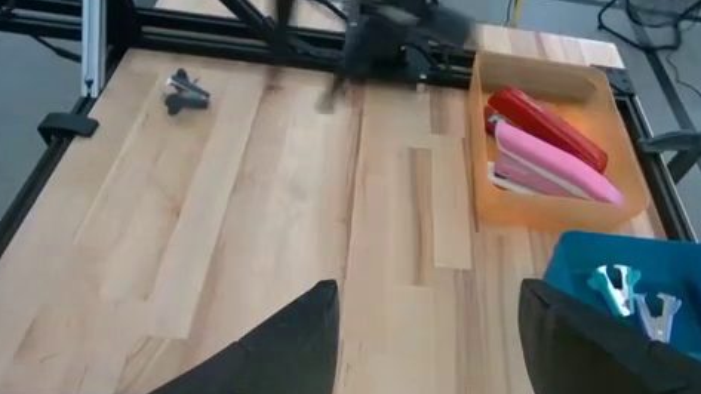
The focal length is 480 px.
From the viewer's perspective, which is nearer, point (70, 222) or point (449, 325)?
point (449, 325)

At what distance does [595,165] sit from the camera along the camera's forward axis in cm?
56.8

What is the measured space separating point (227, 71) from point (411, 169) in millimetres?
297

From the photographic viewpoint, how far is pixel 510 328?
47.2cm

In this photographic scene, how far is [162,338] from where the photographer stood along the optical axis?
0.446 meters

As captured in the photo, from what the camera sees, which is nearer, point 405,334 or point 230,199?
point 405,334

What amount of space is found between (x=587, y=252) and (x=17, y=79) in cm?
214.2

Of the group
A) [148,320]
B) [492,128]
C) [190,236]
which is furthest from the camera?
[492,128]

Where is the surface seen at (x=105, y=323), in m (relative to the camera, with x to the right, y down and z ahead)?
(-0.223, 0.117, 0.452)

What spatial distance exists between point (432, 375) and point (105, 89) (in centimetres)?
53.9

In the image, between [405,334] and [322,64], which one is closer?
[405,334]

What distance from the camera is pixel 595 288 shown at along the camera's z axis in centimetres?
49.5

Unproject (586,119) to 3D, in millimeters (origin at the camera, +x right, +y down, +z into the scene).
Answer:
(334, -110, 660)

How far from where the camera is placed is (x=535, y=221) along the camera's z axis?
1.768 ft

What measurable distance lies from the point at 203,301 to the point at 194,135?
229 mm

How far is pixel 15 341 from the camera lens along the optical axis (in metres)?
0.438

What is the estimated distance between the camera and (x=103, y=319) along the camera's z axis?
1.492 ft

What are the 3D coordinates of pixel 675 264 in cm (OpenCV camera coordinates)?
(35.3, 7.3, 49.0)

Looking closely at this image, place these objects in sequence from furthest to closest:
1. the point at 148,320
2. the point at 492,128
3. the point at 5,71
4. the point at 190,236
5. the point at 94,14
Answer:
the point at 5,71 > the point at 94,14 > the point at 492,128 > the point at 190,236 > the point at 148,320

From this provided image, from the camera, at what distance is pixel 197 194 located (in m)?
0.553

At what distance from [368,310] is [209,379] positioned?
425mm

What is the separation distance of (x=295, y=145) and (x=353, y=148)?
7.2 centimetres

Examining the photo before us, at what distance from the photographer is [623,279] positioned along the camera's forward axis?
19.23 inches
